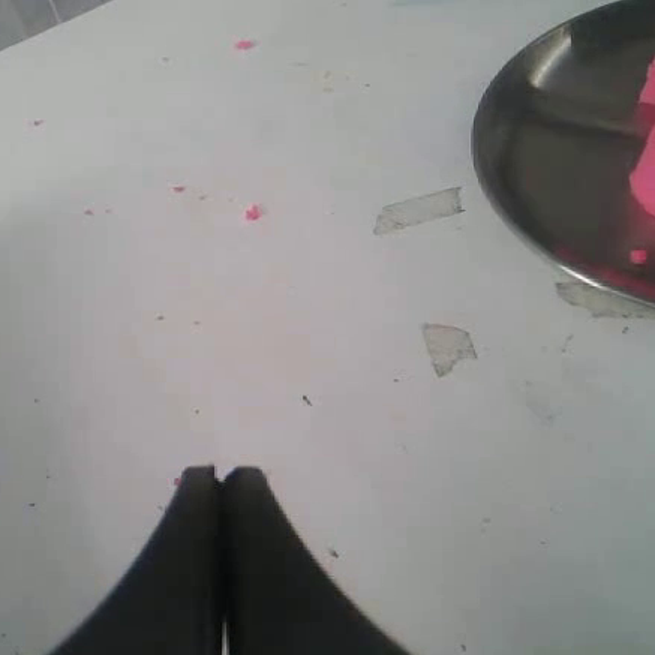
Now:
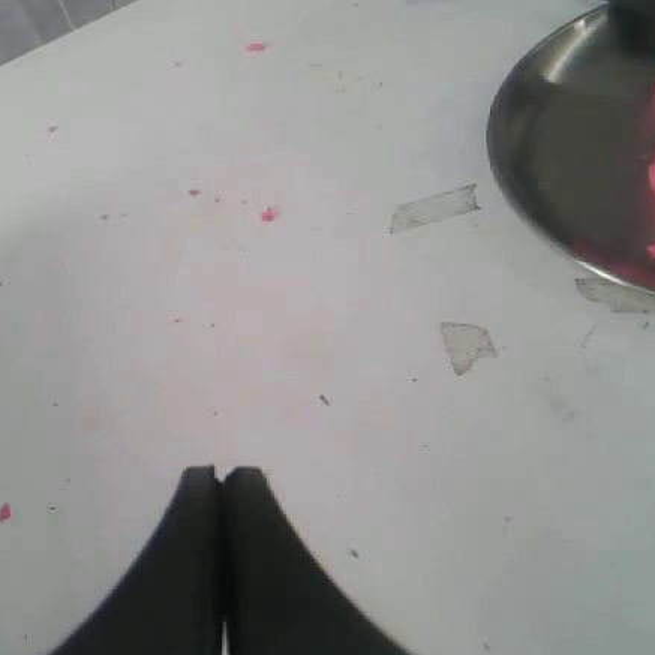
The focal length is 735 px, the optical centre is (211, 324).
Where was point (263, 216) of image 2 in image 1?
[247, 215]
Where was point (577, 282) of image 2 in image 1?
[558, 286]
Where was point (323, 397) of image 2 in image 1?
[305, 398]
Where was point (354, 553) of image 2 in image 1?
[334, 554]
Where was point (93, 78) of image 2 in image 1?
[80, 72]
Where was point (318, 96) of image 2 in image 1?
[305, 96]
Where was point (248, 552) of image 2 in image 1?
on the gripper
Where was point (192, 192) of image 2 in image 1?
[177, 189]
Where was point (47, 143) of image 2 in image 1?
[32, 136]
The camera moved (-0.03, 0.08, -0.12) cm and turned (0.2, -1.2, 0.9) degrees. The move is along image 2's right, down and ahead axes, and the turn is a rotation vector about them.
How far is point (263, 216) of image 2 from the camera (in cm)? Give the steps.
Same point in image 1: (247, 215)
Lens distortion: small
Without the rotation = (247, 215) rotated by (-0.2, 1.2, -0.9) degrees = (261, 217)
Parallax in x = 261 - 263 = -2 px, too small to triangulate
Depth by eye ~ 44.5 cm
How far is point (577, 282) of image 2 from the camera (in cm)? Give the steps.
Same point in image 1: (558, 286)
Lens distortion: small
Without the rotation = (558, 286) rotated by (-0.2, 1.2, -0.9) degrees = (576, 283)
Parallax in x = 576 - 577 = -1 px, too small to triangulate
Depth by eye ~ 36.3 cm
